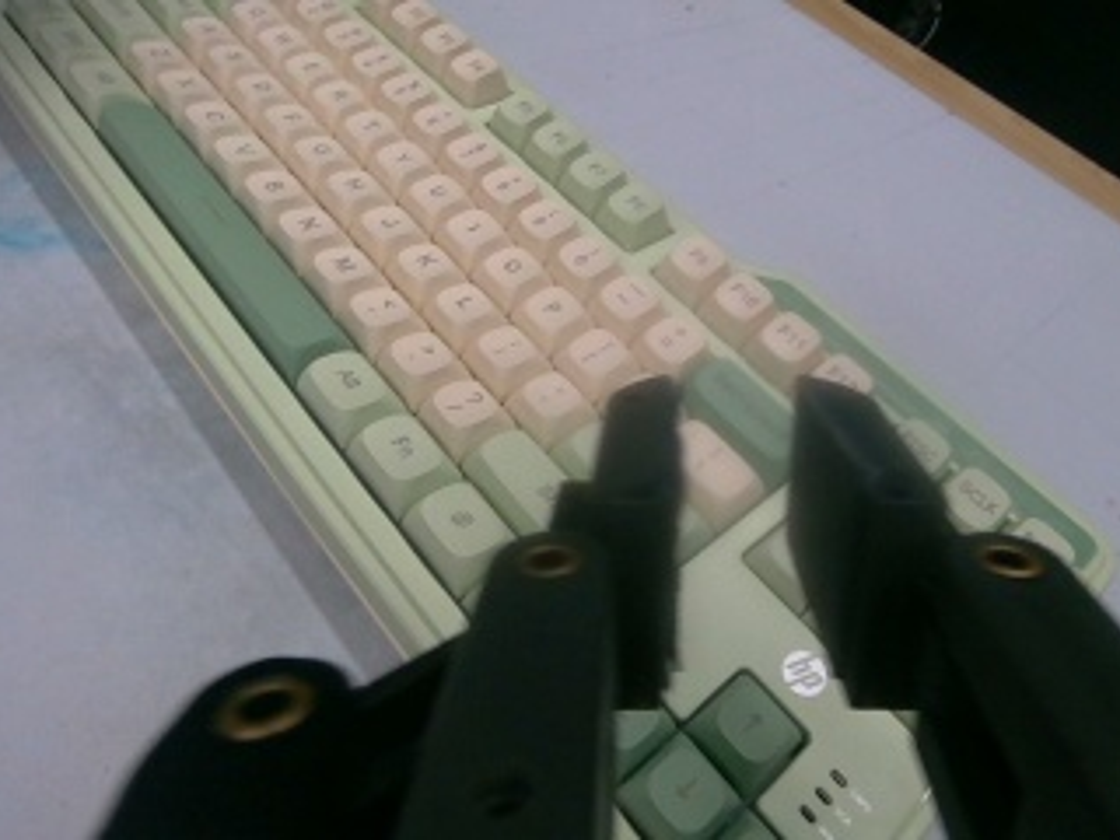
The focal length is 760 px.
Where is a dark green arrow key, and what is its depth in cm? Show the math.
Location: (705, 743)
Edges: (711, 695), (781, 772)
Apparent size = √((781 - 711)² + (772 - 695)²) = 104 px
Physical size ≈ 2.0 cm
Depth = focal length · physical size / apparent size = 760 · 2.0 / 104 = 14.6 cm
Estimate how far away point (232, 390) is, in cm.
18.3
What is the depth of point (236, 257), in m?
0.197
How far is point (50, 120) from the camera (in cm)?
22.6
